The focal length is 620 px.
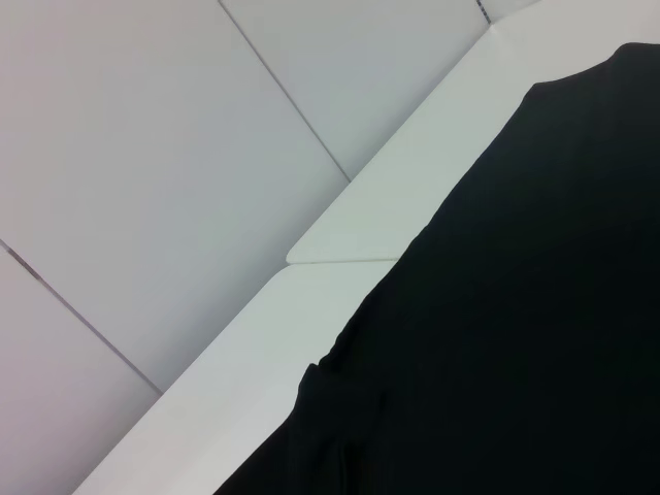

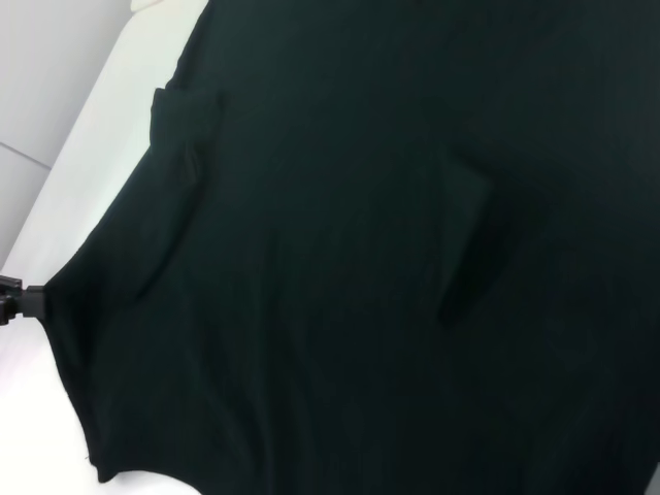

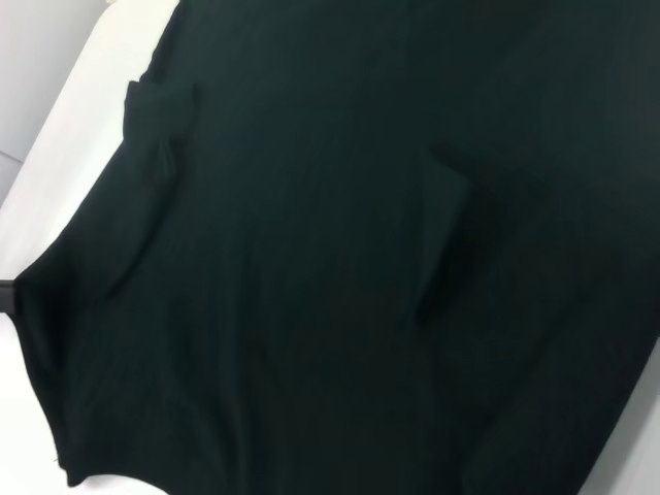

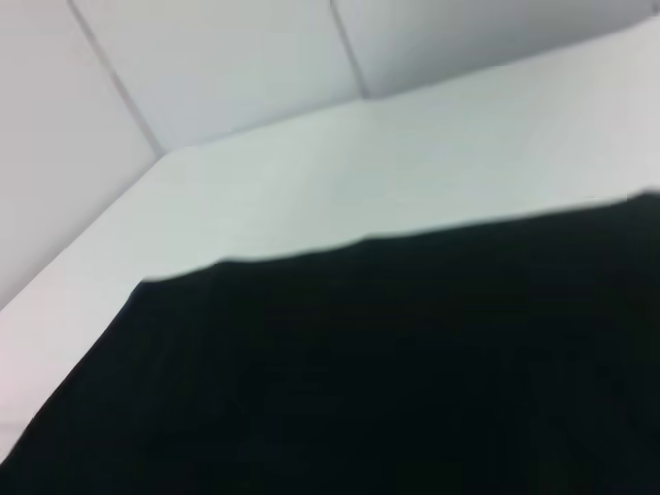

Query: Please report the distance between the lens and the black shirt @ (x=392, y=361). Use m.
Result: Around 0.440 m
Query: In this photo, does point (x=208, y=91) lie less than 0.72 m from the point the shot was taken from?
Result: No
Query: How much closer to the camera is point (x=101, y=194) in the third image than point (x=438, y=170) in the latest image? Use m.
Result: 0.121 m
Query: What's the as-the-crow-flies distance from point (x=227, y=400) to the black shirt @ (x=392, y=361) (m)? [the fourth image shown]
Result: Around 0.135 m
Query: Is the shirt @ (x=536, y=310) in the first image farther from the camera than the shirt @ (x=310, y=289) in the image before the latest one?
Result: Yes
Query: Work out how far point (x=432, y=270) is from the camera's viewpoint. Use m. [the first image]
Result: Around 0.551 m
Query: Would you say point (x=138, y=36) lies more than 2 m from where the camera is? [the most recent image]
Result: No
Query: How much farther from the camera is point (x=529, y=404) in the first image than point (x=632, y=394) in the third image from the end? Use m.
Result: 0.148 m
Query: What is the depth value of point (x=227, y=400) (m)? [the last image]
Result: Around 0.481 m
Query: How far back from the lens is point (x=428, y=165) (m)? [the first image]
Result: Around 0.759 m
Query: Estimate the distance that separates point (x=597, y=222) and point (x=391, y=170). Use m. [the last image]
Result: Around 0.269 m
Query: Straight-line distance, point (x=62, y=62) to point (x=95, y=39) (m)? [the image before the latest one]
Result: Around 0.106 m
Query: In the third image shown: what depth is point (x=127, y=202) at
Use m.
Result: Around 0.493 m
